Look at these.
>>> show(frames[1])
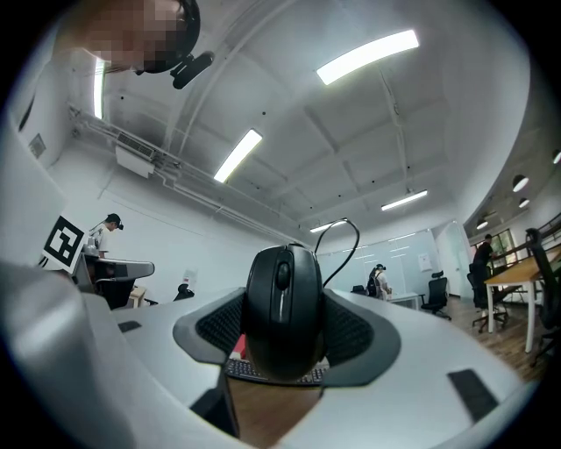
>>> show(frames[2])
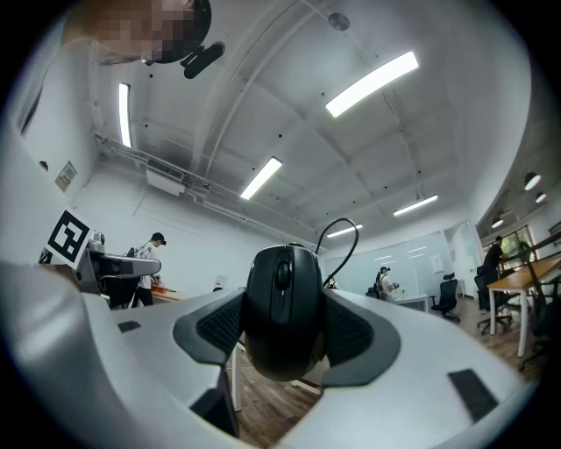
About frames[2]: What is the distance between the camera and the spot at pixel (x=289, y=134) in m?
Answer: about 2.19 m
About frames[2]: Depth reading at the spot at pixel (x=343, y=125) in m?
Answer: about 1.98 m
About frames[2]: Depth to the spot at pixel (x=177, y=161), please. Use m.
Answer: about 2.51 m
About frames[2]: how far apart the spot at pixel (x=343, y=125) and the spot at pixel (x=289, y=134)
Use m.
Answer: about 1.03 m
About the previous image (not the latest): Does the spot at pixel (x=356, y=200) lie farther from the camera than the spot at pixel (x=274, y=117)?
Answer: yes
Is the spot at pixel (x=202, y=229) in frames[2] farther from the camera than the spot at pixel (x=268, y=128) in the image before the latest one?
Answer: yes
